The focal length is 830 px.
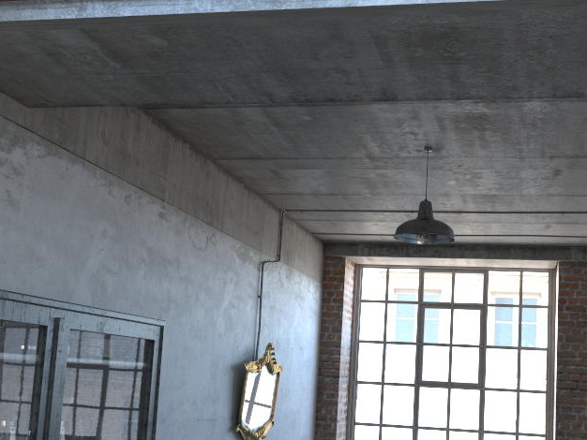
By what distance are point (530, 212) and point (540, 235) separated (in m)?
1.40

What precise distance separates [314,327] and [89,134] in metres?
6.28

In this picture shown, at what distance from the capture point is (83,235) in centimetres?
543

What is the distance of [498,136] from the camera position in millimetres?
6312

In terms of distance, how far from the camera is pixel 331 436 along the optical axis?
36.9ft

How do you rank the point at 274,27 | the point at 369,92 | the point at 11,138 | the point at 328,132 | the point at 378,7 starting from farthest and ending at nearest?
the point at 328,132
the point at 11,138
the point at 369,92
the point at 274,27
the point at 378,7

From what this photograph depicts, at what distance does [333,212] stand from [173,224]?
3.22 m

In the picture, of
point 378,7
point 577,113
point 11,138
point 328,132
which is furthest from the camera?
point 328,132

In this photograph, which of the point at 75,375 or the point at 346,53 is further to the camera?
the point at 75,375

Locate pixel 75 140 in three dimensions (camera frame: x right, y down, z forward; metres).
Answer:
(-1.36, -0.49, 5.34)

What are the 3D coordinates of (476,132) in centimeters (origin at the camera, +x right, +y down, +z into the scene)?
(139, -66, 626)

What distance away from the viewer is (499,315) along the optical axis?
11.7m

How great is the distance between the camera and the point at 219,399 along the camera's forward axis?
779 cm

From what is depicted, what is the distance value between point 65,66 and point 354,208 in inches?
216

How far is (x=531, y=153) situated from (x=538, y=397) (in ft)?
18.9

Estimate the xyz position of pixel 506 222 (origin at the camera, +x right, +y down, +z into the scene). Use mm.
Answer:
(2472, 25, 9520)

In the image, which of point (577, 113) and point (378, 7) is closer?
point (378, 7)

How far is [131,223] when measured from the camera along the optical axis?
6071mm

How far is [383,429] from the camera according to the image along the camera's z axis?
11829 mm

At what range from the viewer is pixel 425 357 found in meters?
11.9

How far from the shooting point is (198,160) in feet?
23.8

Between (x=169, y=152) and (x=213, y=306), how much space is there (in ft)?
5.36
